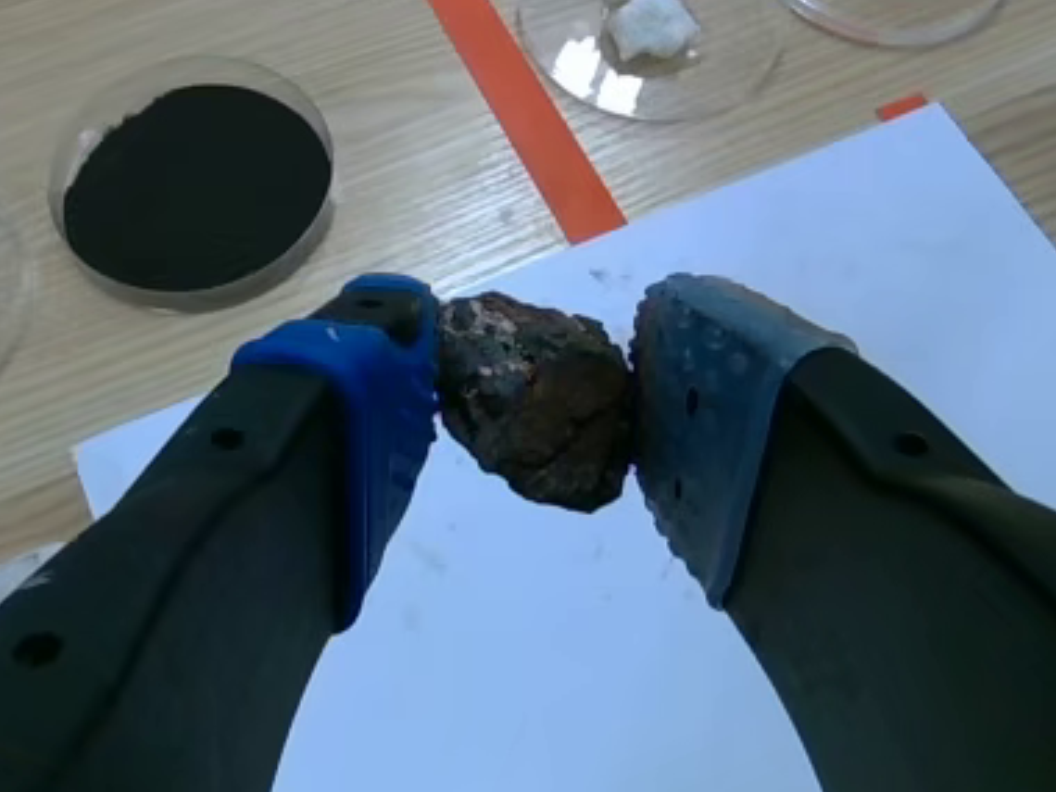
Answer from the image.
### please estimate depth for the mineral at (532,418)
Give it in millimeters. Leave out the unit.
142

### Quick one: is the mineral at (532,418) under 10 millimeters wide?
Nope

